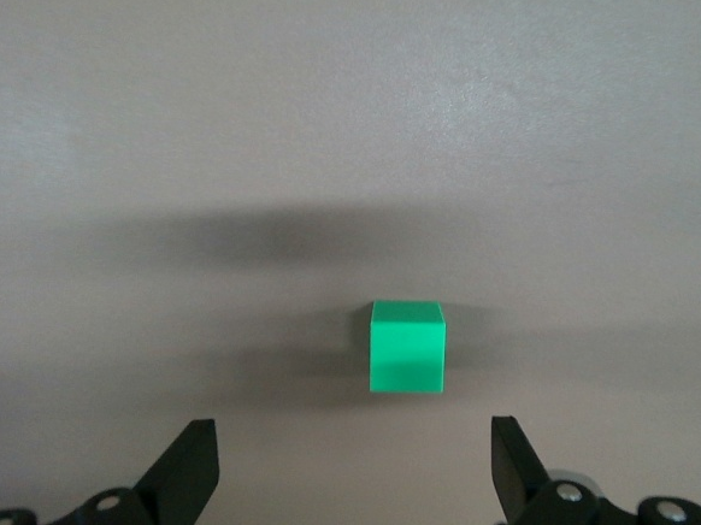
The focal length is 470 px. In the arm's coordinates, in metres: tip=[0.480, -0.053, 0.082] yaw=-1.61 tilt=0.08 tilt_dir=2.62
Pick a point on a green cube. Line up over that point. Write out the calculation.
Green cube: pixel (408, 330)
Where the gripper would land: (365, 362)
Offset right in the image ~ 0.020 m
Offset up in the image ~ 0.016 m
Image right, in the arm's axes = (cos(yaw), sin(yaw)) = (cos(-1.61), sin(-1.61)) = (-0.039, -0.999)
Image up, in the arm's axes = (-sin(yaw), cos(yaw)) = (0.999, -0.039)
Move = offset right * image right + offset up * image up = 0.020 * (-0.039, -0.999) + 0.016 * (0.999, -0.039) = (0.015, -0.021) m
New position = tip + move = (0.480, -0.053) + (0.015, -0.021) = (0.495, -0.074) m
Length of the move = sqrt(0.015**2 + (-0.021)**2) = 0.026 m
Lined up before moving (within 0.02 m)? 0.026 >= 0.02, so no
